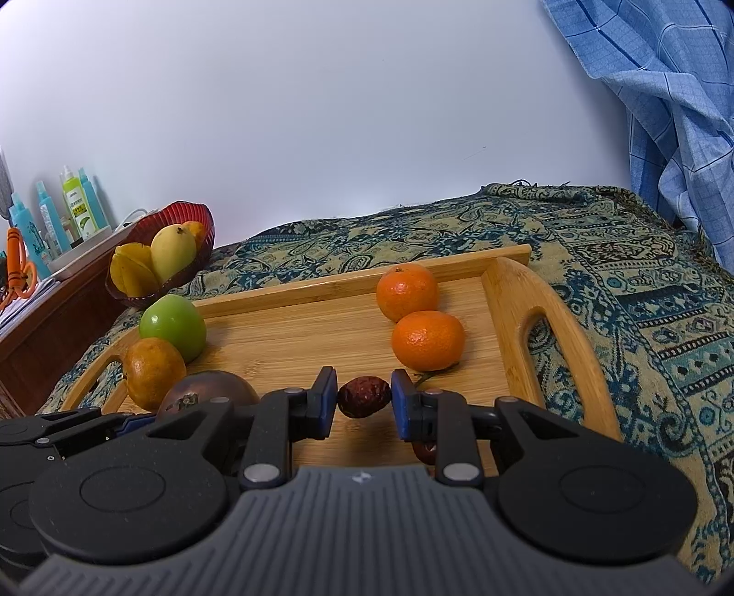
- the surface at 538,53 distance from the surface at 425,131: 10.4 inches
- the surface at 425,131 compared to the surface at 377,436, nearer: the surface at 377,436
- viewer distance to the surface at 481,422: 3.5 inches
- the surface at 538,53 observed depth: 16.7 inches
- spatial distance the surface at 481,422 to the surface at 184,80: 29.7 inches
- the surface at 155,291 distance from lens: 17.6 inches
